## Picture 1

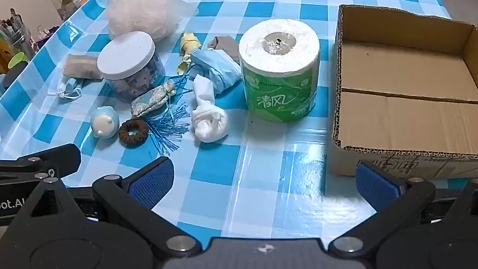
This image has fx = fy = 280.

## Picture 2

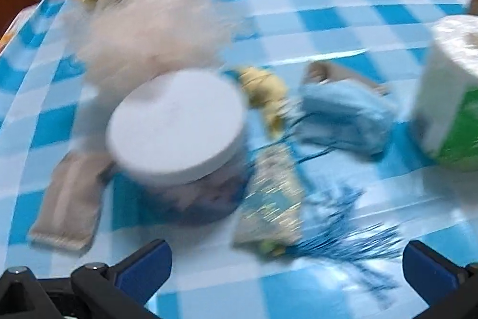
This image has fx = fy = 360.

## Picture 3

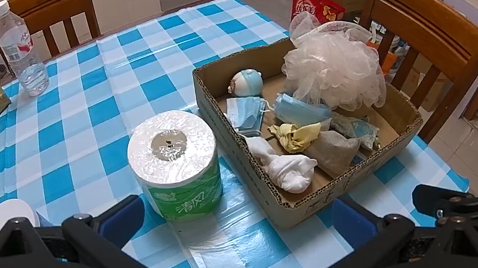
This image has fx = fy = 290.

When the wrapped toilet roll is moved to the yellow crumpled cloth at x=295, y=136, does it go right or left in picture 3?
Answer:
Right.
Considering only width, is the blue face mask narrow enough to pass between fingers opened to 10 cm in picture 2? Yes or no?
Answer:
Yes.
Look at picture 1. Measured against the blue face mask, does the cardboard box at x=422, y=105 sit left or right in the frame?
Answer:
Right.
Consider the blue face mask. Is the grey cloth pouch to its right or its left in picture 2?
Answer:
Left.
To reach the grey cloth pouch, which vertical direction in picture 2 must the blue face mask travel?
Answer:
Down.
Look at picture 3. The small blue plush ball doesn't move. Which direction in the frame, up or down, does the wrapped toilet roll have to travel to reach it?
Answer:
Up.
